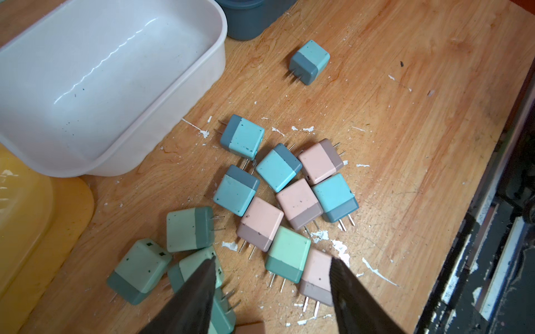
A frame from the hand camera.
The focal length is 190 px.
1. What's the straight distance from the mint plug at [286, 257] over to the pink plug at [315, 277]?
around 1.4 inches
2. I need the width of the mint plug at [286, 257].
around 1.6 inches
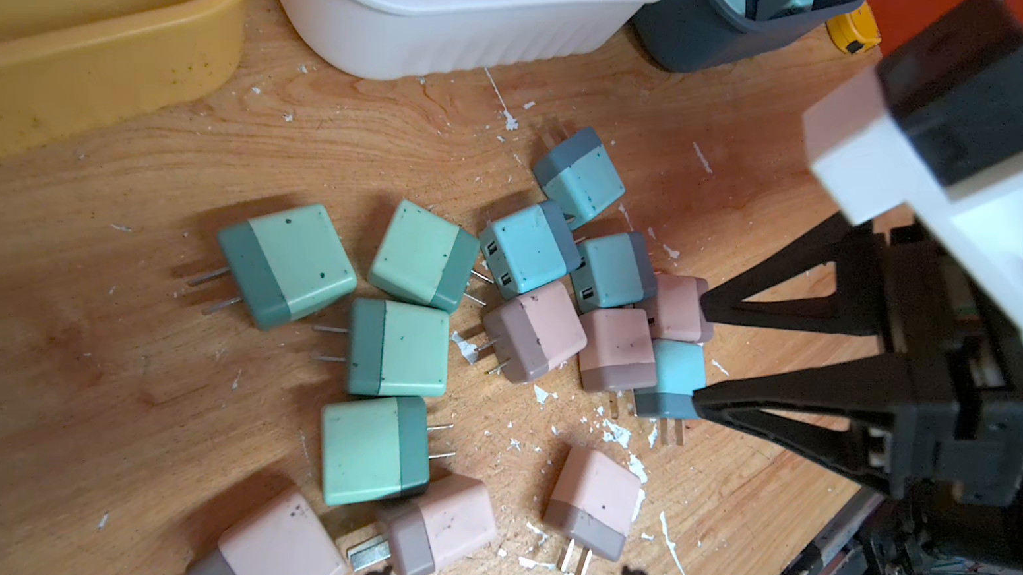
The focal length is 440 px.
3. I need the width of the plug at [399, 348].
around 1.8 inches
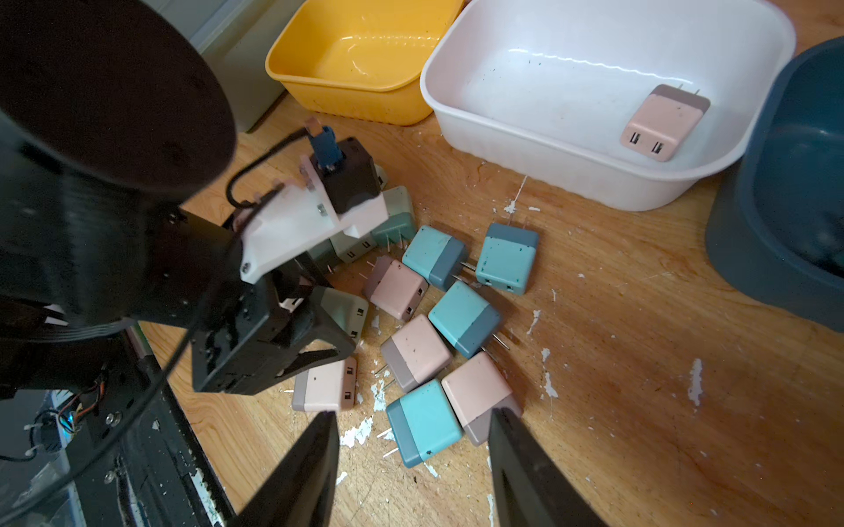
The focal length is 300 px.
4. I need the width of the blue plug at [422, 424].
around 1.8 inches
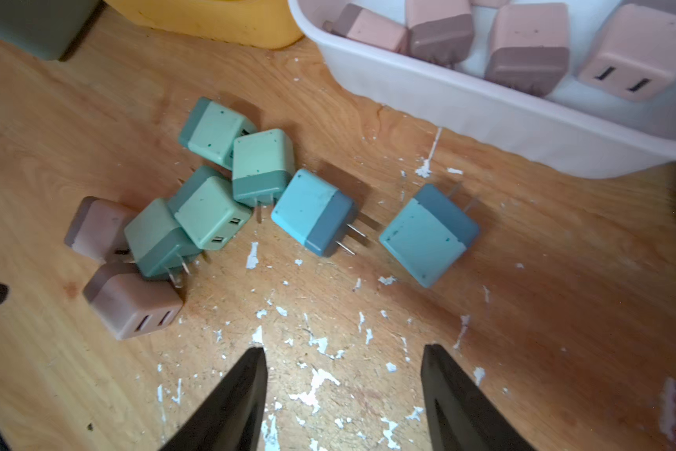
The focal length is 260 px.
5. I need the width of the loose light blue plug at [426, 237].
around 1.6 inches
